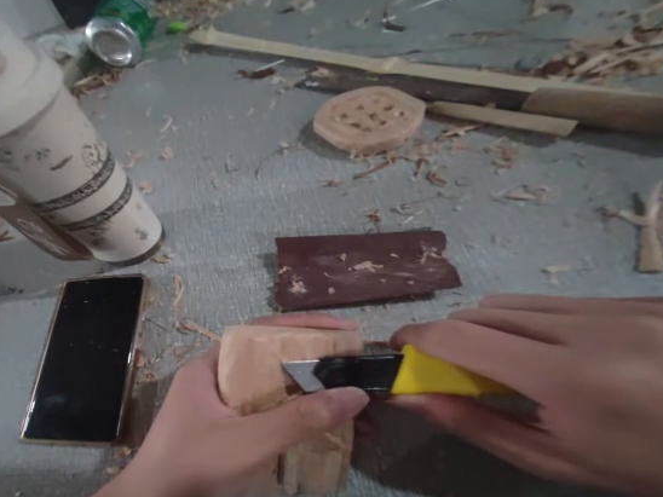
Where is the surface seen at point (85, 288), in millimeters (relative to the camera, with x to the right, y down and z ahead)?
(-191, 36, 264)

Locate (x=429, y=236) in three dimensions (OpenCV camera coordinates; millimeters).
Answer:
(62, -8, 294)

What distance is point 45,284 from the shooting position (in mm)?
280

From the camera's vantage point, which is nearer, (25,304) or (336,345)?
(336,345)

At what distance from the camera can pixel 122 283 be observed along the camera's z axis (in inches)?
10.43

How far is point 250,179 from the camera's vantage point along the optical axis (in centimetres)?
35.2

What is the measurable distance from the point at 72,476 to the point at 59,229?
0.705 feet

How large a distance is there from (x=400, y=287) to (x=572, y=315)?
0.338 feet

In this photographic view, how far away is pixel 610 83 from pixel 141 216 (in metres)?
0.365

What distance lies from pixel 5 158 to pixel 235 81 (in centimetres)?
33.3

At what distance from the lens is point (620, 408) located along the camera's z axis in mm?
135

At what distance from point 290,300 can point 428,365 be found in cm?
11.3

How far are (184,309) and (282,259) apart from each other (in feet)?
0.289

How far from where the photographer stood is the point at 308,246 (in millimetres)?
285

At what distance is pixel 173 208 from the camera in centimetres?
33.3

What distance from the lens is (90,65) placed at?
1.584 ft

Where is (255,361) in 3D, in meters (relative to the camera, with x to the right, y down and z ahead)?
(-0.031, 0.064, 0.156)

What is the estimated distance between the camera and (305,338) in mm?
166

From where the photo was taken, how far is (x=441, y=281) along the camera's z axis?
26.3 cm
